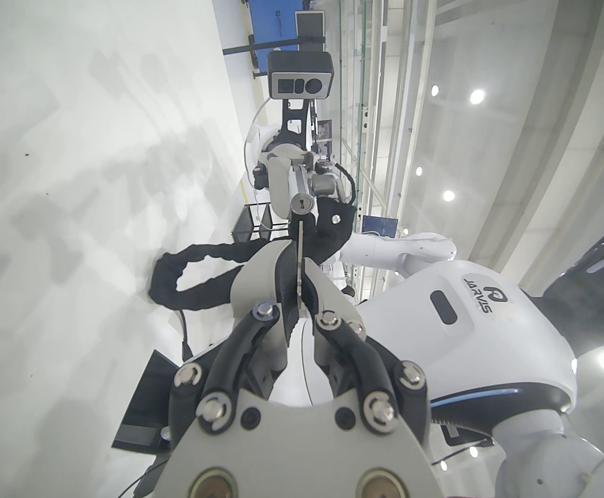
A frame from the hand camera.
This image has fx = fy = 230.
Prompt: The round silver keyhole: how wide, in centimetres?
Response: roughly 1.7cm

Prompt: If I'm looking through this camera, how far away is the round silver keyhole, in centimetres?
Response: roughly 16.4cm

